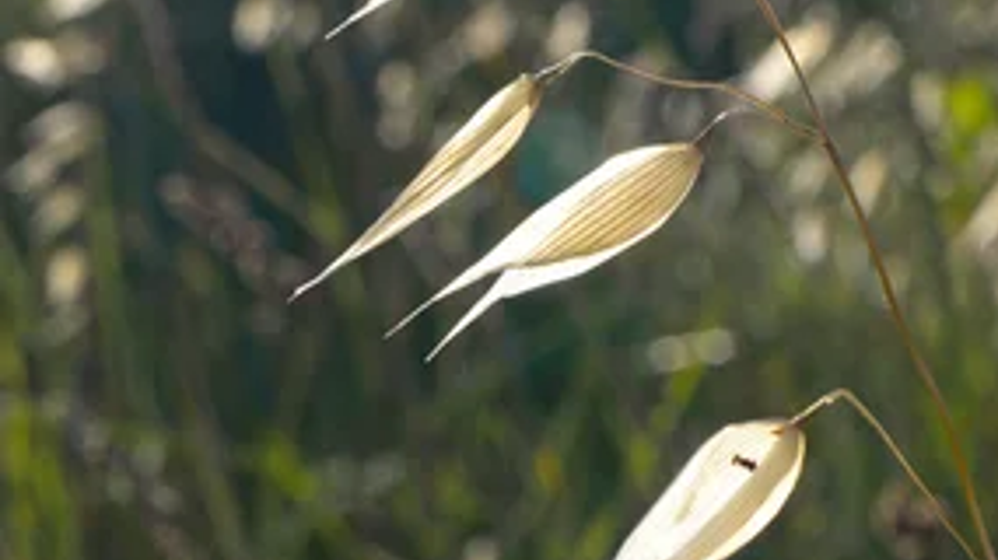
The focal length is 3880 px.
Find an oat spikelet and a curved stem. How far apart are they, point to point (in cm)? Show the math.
Oat spikelet: pixel (579, 229), depth ≈ 25.0 cm
Curved stem: pixel (681, 82), depth ≈ 24.2 cm
Difference in the image plane ≈ 1.1 cm
Depth difference = 25.0 − 24.2 = 0.8 cm
Distance = √(difference in the image plane² + depth difference²) = √(1.1² + 0.8²) = 1.4 cm
